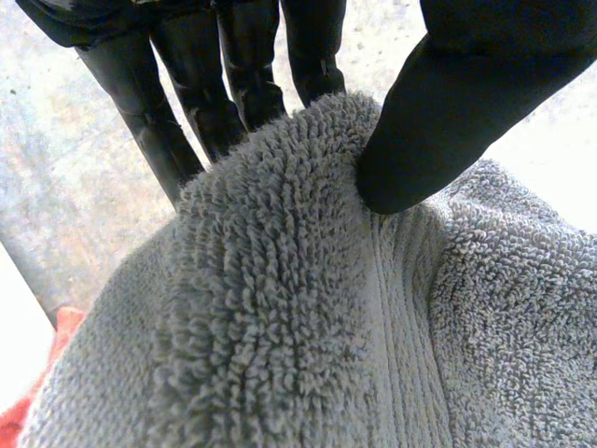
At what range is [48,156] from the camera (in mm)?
574

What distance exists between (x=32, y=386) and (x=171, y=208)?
317 millimetres

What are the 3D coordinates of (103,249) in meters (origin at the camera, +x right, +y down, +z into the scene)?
(-0.332, 0.038, 0.616)

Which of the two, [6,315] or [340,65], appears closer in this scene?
[6,315]

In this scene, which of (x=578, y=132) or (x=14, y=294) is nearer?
(x=14, y=294)

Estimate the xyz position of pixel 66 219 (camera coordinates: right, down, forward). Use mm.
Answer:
(-382, -12, 596)

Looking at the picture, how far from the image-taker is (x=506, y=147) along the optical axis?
752 millimetres

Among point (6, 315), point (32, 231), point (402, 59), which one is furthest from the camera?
point (402, 59)

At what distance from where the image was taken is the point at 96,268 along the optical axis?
0.62m

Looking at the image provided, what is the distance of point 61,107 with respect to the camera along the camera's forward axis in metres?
0.57

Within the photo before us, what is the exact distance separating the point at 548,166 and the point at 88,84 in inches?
34.48

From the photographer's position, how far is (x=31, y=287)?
1.968 ft

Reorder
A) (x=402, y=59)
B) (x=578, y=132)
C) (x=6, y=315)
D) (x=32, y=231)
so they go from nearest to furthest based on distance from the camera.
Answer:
(x=6, y=315) < (x=32, y=231) < (x=402, y=59) < (x=578, y=132)

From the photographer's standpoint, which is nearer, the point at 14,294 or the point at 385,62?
the point at 14,294

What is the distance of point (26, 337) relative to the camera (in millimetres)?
529

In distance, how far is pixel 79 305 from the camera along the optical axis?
621 millimetres

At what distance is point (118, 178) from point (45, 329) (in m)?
0.27

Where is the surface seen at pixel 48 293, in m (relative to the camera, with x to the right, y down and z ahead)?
(-0.421, 0.111, 0.608)

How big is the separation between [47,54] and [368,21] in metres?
0.53

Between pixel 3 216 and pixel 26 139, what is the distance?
12.8cm

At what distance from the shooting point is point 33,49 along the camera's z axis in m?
0.55

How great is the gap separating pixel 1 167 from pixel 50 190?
74mm

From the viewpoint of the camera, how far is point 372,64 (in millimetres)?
664
